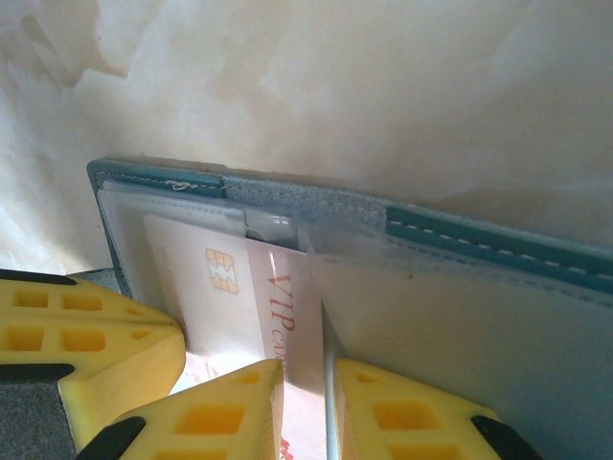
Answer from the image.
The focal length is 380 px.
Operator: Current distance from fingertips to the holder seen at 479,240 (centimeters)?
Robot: about 5.4 centimeters
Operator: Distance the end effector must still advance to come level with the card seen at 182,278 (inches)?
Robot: about 0.8 inches
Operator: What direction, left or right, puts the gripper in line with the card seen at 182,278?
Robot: left
